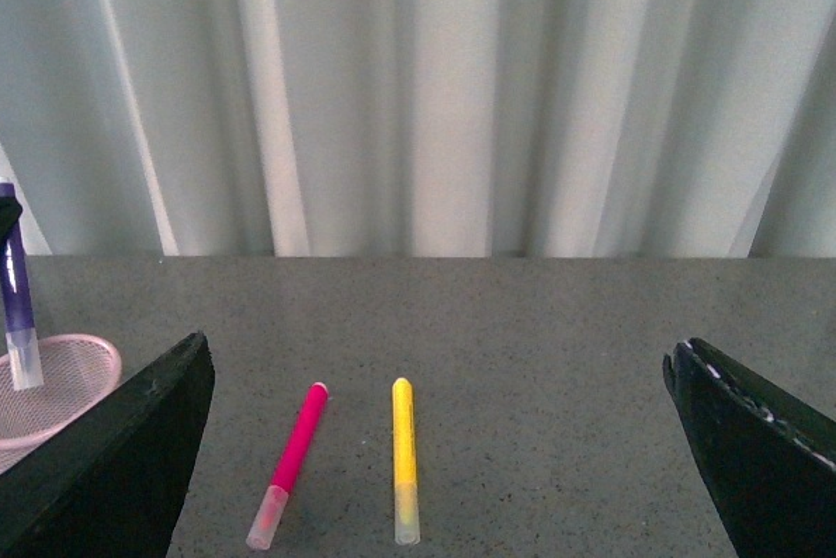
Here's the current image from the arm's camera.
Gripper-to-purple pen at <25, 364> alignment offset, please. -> 0.235 m left, 0.179 m down
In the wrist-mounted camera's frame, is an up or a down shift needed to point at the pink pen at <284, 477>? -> down
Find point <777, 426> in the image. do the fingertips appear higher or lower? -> higher
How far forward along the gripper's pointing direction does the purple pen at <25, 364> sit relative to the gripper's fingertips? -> 0.181 m
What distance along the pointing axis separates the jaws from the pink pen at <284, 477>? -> 0.171 m
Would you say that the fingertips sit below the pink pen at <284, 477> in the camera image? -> no
